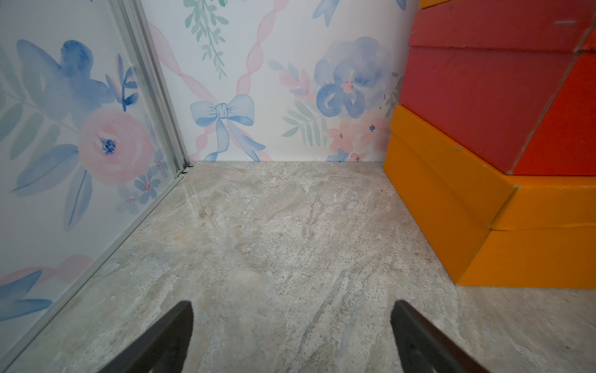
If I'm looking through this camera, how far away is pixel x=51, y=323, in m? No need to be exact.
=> Roughly 0.21m.
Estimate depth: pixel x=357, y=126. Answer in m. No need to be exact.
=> Roughly 0.45m.
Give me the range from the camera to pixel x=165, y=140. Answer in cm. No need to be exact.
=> Roughly 45cm.
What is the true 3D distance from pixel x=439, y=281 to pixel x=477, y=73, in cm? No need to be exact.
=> Roughly 20cm.
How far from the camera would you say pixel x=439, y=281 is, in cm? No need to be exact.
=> Roughly 23cm.
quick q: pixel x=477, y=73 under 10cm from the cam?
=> No.
